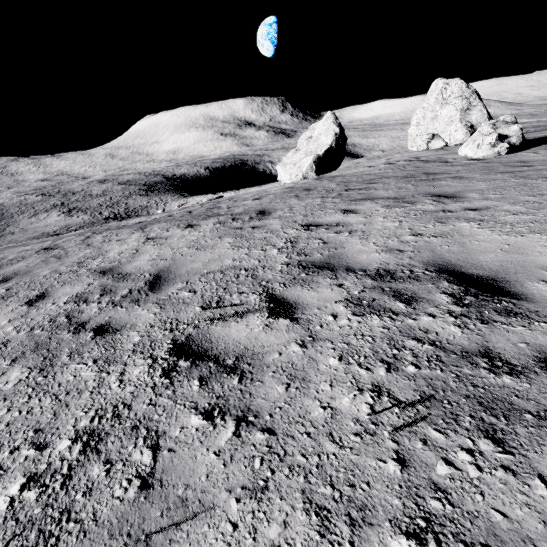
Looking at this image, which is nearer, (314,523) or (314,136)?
(314,523)

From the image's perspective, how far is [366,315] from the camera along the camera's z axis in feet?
9.64

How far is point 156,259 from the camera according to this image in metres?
6.04

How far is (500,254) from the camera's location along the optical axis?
365cm

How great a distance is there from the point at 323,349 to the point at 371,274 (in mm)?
1556

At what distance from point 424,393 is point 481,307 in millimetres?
1248

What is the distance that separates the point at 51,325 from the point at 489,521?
14.8 feet

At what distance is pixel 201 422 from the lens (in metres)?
2.05

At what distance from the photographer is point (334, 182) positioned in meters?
12.5

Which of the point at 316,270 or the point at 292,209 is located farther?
the point at 292,209

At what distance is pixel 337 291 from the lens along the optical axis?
11.5ft

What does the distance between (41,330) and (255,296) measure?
2.61 metres

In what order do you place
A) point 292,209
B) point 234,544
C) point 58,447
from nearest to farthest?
point 234,544, point 58,447, point 292,209

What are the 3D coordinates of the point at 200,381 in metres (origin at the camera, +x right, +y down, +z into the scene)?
(-0.56, 0.83, 2.44)

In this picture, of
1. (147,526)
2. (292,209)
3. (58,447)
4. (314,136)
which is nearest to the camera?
(147,526)

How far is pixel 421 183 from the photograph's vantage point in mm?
8609

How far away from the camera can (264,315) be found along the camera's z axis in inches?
129

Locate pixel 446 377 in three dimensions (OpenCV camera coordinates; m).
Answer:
(1.13, 0.68, 2.05)

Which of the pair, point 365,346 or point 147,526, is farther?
point 365,346

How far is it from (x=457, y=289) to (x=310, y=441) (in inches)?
87.3

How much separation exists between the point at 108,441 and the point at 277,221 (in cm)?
571

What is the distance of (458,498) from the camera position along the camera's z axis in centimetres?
137

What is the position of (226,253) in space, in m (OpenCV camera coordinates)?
(-0.82, -0.34, 5.61)
